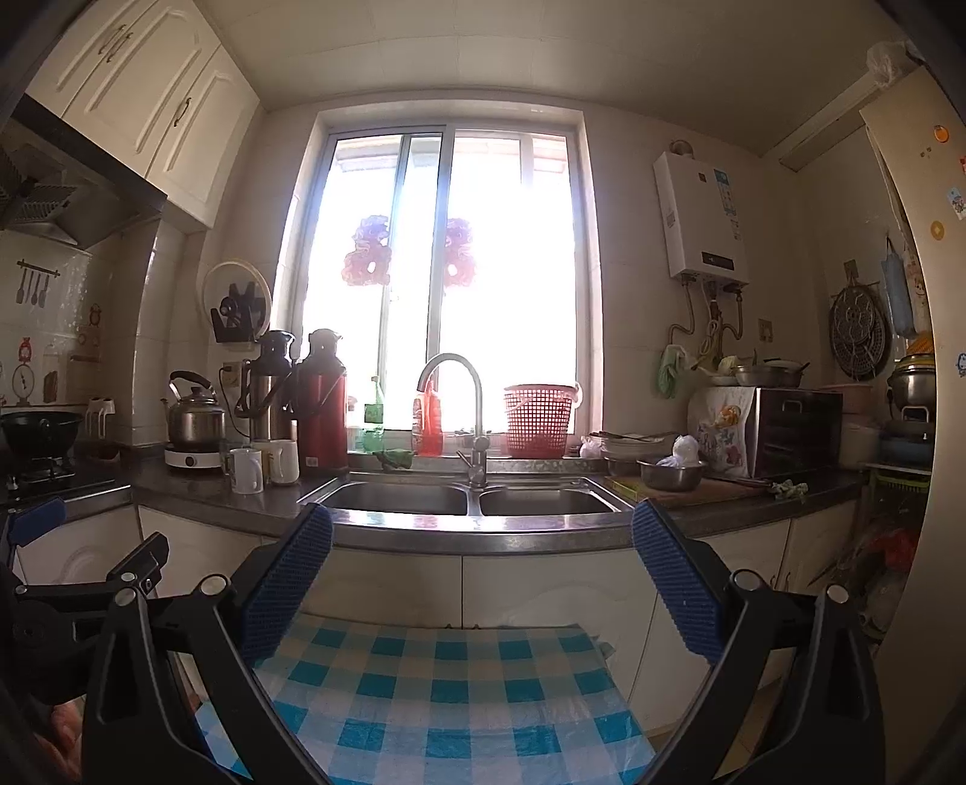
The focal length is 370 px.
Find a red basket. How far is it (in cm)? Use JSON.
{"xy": [538, 410], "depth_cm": 109.7}
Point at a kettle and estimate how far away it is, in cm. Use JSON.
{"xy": [196, 418], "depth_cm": 82.5}
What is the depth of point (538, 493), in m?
0.976
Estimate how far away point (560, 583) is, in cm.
63.3
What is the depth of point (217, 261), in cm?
107.1
